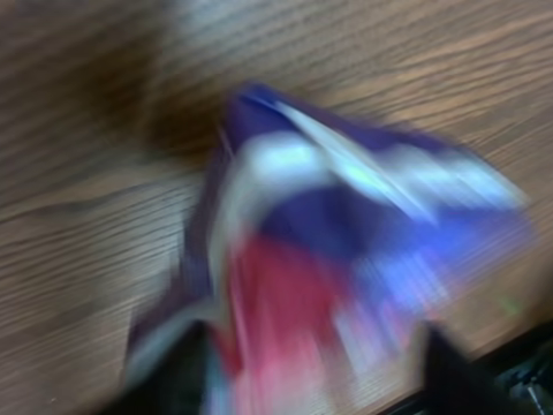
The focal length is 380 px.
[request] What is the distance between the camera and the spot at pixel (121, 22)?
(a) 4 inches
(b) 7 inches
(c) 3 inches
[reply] (b) 7 inches
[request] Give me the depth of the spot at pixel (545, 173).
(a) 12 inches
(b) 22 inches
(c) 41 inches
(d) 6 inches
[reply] (a) 12 inches
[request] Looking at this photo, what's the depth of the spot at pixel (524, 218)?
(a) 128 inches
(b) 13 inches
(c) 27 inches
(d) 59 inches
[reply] (b) 13 inches
